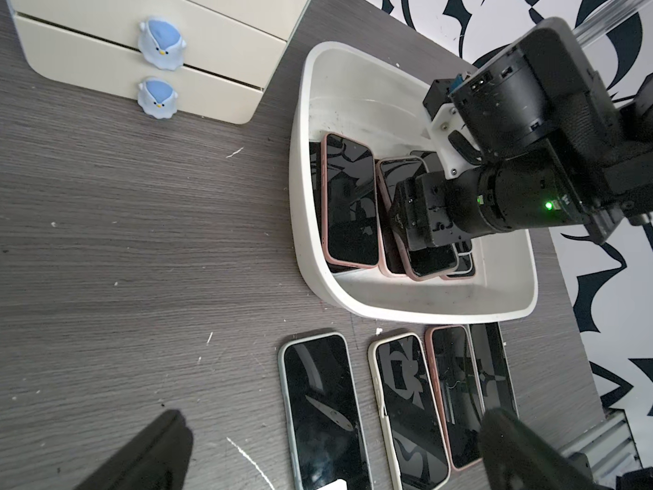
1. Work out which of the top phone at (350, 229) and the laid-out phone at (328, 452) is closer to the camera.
laid-out phone
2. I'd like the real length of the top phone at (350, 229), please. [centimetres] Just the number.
15.0
